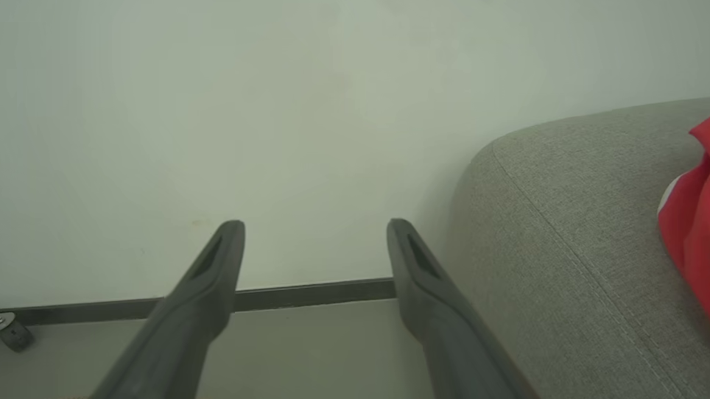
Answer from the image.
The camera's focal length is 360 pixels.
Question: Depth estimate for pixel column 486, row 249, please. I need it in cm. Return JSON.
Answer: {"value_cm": 34.3}

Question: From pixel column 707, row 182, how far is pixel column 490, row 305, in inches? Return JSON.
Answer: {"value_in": 7.2}

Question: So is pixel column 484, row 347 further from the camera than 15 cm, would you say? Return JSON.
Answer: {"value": false}

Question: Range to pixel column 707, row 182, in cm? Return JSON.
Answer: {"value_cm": 19.6}

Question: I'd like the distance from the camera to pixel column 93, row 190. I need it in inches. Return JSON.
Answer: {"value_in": 21.0}

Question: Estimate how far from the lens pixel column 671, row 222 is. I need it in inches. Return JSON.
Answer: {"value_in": 8.5}

